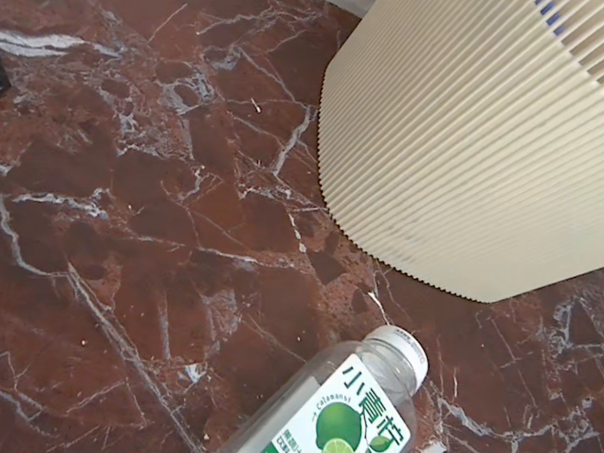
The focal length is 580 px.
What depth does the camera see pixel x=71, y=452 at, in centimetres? It's 28.2 cm away.
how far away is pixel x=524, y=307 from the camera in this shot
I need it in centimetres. I'd estimate 52.3 cm.
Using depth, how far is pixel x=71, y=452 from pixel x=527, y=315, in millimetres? Best guess: 382 mm.
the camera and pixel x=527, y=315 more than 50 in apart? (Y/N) N
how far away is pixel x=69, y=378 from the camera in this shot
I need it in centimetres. It's about 29.4 cm away.
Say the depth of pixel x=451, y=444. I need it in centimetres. That's 42.1 cm.
